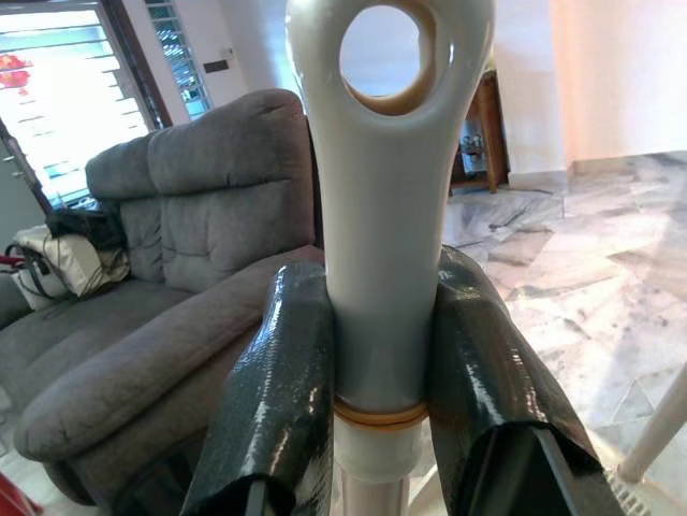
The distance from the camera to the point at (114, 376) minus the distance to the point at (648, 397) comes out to -10 inches.
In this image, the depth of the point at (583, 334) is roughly 50 inches.
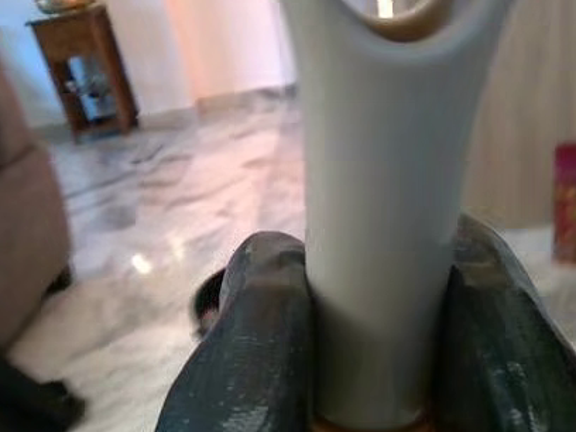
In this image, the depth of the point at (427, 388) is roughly 3 inches.
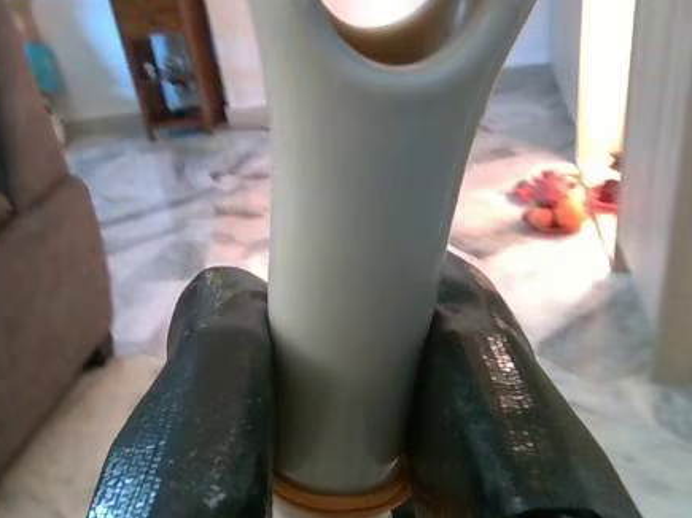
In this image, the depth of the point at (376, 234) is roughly 3 inches.
